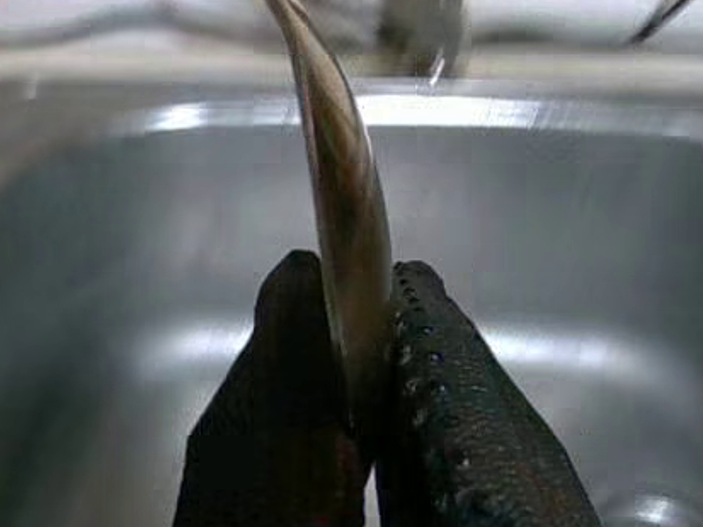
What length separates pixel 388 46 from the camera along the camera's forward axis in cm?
43.7

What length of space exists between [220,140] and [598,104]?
0.223 meters

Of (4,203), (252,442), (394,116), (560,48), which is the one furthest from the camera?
(560,48)

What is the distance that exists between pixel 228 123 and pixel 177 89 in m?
0.040

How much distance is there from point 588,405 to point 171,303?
0.287 meters

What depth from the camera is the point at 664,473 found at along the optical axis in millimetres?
442

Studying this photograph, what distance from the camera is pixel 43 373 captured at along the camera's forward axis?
350 millimetres

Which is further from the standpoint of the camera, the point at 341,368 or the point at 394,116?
the point at 394,116

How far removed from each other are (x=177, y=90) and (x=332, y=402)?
35.3 cm

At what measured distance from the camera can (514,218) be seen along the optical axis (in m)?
0.437

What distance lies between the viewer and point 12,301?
0.315 meters

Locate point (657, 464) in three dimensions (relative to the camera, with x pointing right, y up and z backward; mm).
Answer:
(192, -127, -446)

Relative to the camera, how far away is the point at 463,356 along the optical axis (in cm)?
7.2

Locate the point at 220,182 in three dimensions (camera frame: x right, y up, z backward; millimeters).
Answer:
(-78, 48, -395)

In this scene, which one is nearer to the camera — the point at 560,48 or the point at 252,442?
the point at 252,442

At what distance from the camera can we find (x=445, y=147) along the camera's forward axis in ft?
1.325

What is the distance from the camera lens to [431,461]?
6.3cm

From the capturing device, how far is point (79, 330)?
38.3 cm

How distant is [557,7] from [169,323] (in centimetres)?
33.5

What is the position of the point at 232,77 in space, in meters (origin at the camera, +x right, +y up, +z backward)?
(-0.073, 0.113, -0.403)

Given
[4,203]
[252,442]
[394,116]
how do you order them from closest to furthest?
[252,442] < [4,203] < [394,116]

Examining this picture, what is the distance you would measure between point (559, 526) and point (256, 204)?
364 mm

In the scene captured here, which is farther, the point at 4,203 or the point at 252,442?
the point at 4,203
